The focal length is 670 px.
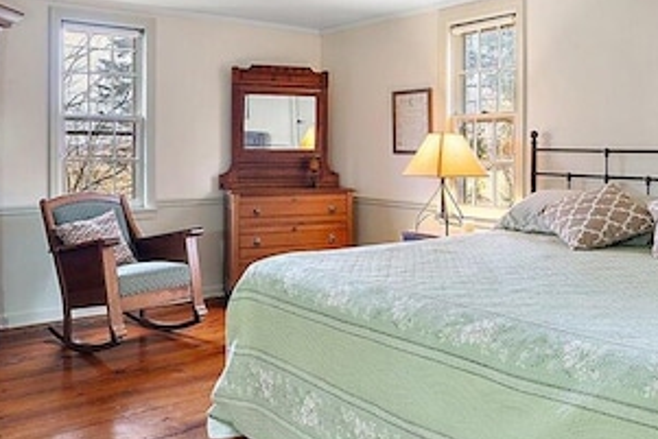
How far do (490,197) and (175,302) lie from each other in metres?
2.16

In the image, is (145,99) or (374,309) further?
(145,99)

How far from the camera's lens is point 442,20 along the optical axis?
4.61 metres

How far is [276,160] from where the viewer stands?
18.2 ft

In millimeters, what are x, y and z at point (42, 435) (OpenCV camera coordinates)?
(-1195, 893, 2980)

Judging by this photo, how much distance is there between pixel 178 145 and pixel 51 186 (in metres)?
0.97

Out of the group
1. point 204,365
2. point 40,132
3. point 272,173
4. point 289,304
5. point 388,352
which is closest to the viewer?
point 388,352

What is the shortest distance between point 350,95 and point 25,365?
3079 millimetres

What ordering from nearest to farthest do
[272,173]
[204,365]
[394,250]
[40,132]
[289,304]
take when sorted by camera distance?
1. [289,304]
2. [394,250]
3. [204,365]
4. [40,132]
5. [272,173]

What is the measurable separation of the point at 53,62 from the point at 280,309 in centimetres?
295

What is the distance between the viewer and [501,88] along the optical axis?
432cm

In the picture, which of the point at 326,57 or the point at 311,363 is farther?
the point at 326,57

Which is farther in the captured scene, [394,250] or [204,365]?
[204,365]

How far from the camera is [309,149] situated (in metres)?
5.63

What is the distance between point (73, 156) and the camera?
483 cm

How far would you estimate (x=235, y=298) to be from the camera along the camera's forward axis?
289 centimetres

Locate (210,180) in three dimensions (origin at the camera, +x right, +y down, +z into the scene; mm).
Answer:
(-936, -332, 5410)

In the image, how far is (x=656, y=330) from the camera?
1776 millimetres

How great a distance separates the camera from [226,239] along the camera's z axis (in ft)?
18.0

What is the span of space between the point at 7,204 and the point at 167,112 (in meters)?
1.27

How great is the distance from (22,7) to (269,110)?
6.40 ft

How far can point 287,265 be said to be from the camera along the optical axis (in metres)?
2.79

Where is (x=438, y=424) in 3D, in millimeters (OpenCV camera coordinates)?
(311, 569, 1937)
